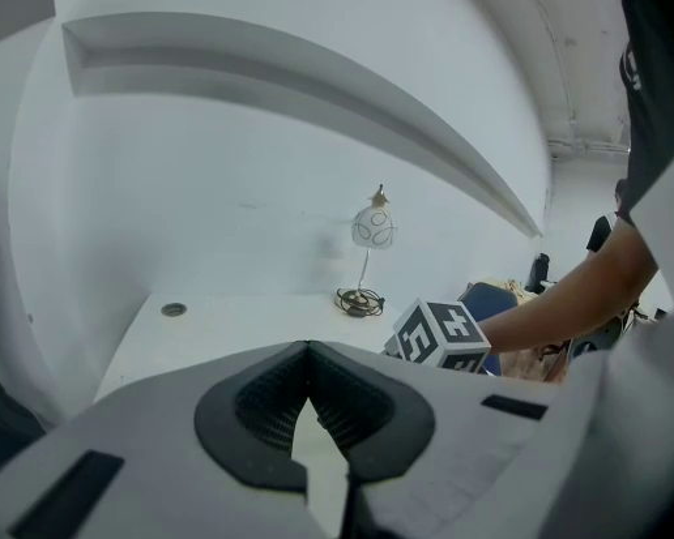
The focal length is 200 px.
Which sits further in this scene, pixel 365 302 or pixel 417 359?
pixel 365 302

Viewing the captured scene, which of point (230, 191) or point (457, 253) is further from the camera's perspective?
point (457, 253)

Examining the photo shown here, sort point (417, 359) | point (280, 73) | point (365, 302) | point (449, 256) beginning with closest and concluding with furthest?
point (417, 359), point (280, 73), point (365, 302), point (449, 256)

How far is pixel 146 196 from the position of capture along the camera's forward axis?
13.93 inches

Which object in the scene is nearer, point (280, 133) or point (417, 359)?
point (417, 359)

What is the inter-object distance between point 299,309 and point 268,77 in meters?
0.71

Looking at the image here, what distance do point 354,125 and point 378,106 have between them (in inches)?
4.88

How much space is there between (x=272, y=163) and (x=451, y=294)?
1359 mm

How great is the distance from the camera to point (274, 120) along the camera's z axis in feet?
1.46

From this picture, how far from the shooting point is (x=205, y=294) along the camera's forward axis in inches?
21.09

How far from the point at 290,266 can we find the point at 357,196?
338 millimetres

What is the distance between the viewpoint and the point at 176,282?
47.7cm

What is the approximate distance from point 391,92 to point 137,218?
81.7 centimetres

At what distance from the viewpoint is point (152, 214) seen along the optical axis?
378 mm

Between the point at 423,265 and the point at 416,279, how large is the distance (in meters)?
0.08

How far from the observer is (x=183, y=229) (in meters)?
0.44

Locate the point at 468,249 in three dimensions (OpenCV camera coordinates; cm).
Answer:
(87.8, -11.4, 122.3)

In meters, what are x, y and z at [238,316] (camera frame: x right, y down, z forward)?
(-0.271, 0.137, 0.504)

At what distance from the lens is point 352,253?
29.46 inches

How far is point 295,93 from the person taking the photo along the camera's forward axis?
0.43 metres

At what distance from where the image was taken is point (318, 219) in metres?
0.63

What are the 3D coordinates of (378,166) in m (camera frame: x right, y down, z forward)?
(0.158, -0.371, 0.662)

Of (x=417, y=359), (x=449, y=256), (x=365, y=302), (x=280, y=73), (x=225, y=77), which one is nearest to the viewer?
(x=417, y=359)
